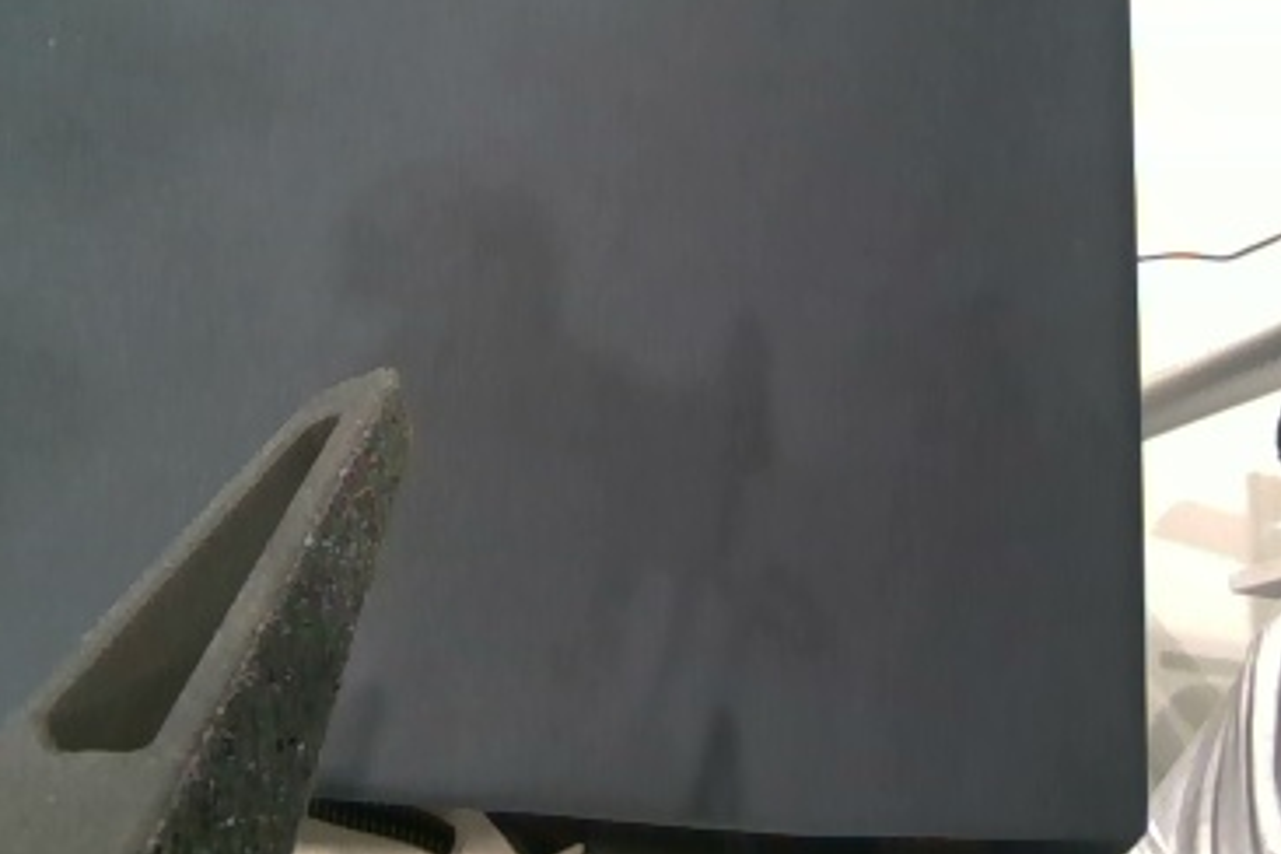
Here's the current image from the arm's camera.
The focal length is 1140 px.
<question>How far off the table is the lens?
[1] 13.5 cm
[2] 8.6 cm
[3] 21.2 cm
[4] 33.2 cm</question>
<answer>4</answer>
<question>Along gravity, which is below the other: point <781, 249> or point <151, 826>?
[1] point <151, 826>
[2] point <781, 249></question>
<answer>2</answer>
